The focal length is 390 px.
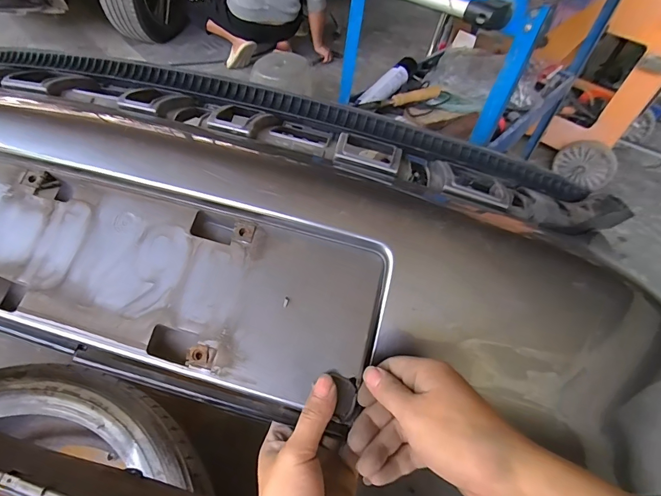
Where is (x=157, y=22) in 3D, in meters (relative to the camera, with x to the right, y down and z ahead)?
(-0.898, -1.159, 1.941)

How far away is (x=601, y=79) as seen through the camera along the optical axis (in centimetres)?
209.4

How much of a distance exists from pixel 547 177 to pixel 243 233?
39.3 cm

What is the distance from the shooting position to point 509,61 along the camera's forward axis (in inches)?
27.02

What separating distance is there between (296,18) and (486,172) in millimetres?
1777

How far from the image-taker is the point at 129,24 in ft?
6.056

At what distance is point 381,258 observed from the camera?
362 mm

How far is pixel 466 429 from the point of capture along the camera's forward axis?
25.0 centimetres

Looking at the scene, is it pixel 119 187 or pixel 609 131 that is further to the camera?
pixel 609 131

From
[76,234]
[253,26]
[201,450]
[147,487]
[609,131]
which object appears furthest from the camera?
[253,26]

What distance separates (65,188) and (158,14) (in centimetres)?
203.9

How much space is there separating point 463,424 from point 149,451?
538 millimetres

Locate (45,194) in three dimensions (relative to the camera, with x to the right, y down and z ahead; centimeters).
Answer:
(-28.3, -5.3, 36.2)

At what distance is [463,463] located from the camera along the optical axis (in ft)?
0.797

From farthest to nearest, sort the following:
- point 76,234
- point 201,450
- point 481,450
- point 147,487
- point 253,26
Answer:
1. point 253,26
2. point 201,450
3. point 147,487
4. point 76,234
5. point 481,450

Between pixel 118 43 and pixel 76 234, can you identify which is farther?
pixel 118 43

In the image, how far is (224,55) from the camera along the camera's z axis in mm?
2085

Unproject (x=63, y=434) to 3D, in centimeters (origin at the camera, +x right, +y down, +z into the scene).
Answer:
(-56.8, 39.6, 77.9)

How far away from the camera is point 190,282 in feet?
1.126

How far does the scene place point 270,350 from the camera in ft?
1.083

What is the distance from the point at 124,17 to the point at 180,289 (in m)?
2.128

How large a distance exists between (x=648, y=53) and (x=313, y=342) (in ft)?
5.058
